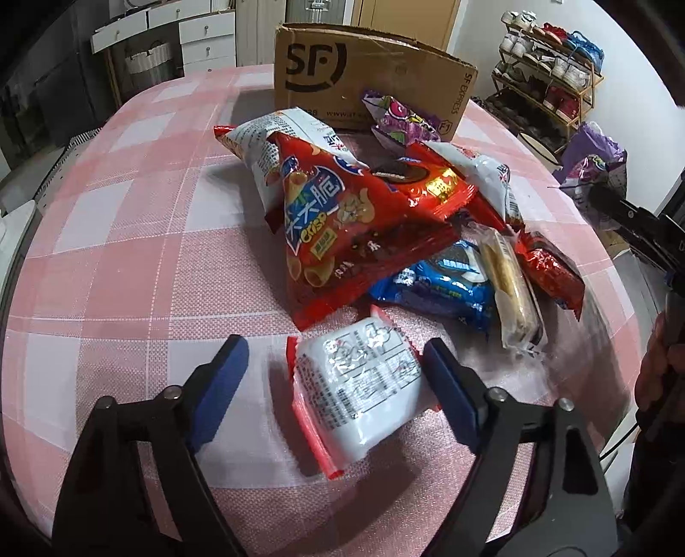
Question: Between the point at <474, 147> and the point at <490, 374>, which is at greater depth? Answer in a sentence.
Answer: Between the point at <474, 147> and the point at <490, 374>, the more distant from the lens is the point at <474, 147>.

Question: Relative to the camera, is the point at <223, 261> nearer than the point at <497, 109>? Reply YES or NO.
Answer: YES.

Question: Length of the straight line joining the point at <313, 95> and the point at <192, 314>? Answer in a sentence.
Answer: The segment joining the point at <313, 95> and the point at <192, 314> has a length of 24.5 cm.

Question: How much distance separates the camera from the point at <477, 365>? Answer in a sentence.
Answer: The depth of the point at <477, 365> is 15.4 cm.

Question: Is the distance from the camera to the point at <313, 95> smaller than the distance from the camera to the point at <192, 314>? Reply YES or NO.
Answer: NO.

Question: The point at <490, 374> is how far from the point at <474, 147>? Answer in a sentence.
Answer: The distance of the point at <474, 147> from the point at <490, 374> is about 34.9 cm.

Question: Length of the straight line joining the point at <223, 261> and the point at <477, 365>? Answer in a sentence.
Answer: Going straight from the point at <223, 261> to the point at <477, 365> covers 18.9 cm.

